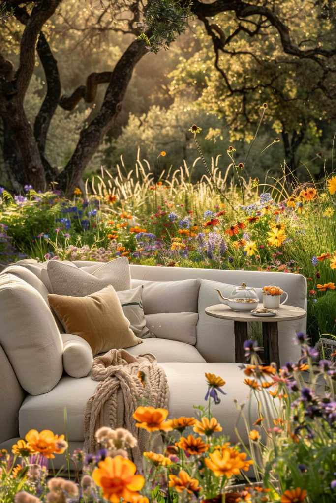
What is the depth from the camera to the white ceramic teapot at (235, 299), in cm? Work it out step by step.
Opposite edges: (219, 296), (258, 297)
True size across the view ≈ 21.6 cm
Size in the image = √((258 - 219)² + (297 - 296)²) = 39 px
Focal length ≈ 540 px
Distance = focal length × true size / size in the image = 540 × 21.6 / 39 = 299.1 cm
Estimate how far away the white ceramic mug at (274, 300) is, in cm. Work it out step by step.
Opposite edges: (262, 300), (288, 298)
True size across the view ≈ 13.8 cm
Size in the image = √((288 - 262)² + (300 - 298)²) = 26 px
Distance = focal length × true size / size in the image = 540 × 13.8 / 26 = 286.6 cm
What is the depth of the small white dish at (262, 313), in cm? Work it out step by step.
Opposite edges: (250, 312), (277, 312)
True size across the view ≈ 13.7 cm
Size in the image = 277 - 250 = 27 px
Distance = focal length × true size / size in the image = 540 × 13.7 / 27 = 274.0 cm
